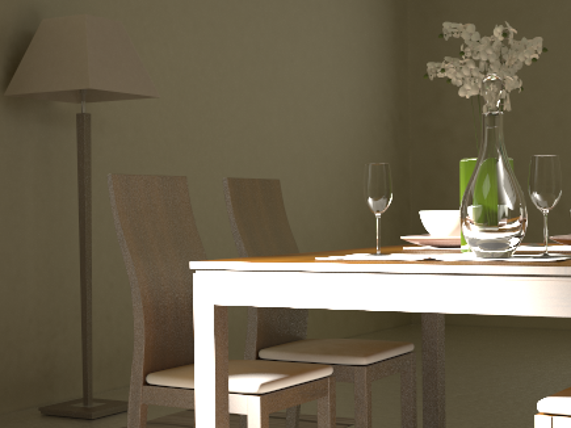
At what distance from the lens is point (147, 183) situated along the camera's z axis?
132 inches

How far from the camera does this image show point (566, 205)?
848cm

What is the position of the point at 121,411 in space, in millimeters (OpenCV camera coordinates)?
(-744, 896, 5287)

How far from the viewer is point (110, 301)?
5952 millimetres

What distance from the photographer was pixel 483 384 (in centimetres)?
598

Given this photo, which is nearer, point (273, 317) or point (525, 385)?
point (273, 317)

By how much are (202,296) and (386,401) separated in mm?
2869

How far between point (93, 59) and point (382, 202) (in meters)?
2.49

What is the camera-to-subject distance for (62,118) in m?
5.65

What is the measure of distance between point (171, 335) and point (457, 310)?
107cm

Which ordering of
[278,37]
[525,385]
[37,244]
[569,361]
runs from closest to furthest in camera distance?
[37,244]
[525,385]
[569,361]
[278,37]

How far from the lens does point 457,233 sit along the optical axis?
11.1 ft

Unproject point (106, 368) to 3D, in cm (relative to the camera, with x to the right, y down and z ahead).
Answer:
(-91, 78, 592)

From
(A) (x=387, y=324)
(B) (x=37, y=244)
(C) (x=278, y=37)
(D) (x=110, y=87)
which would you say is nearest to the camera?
(D) (x=110, y=87)

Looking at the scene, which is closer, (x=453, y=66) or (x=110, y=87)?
(x=453, y=66)

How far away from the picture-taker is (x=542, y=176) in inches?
103

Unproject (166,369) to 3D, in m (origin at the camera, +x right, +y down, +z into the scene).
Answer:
(-0.33, 0.44, 3.26)

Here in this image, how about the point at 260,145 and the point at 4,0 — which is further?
the point at 260,145

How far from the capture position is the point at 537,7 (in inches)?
338

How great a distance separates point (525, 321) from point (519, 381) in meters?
2.66

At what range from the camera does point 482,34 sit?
28.9 feet

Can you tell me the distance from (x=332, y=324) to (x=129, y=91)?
3247mm

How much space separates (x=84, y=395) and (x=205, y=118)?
79.1 inches
